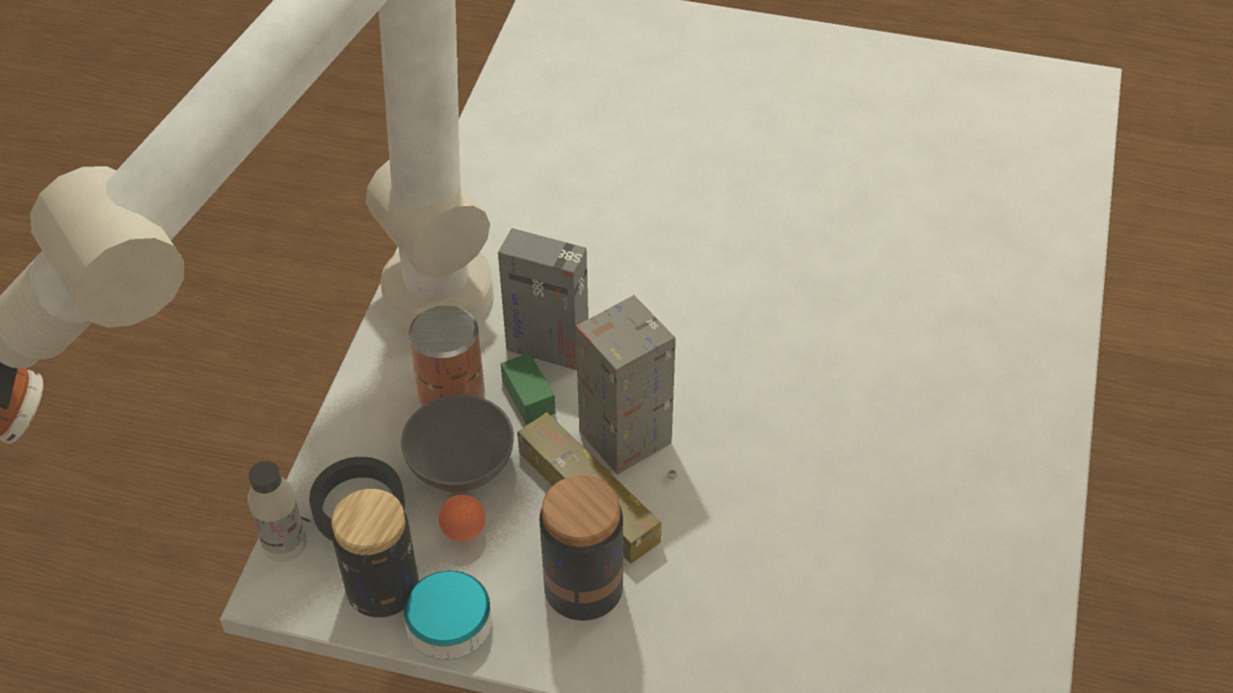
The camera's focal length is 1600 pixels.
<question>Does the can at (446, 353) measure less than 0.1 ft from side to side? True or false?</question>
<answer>False</answer>
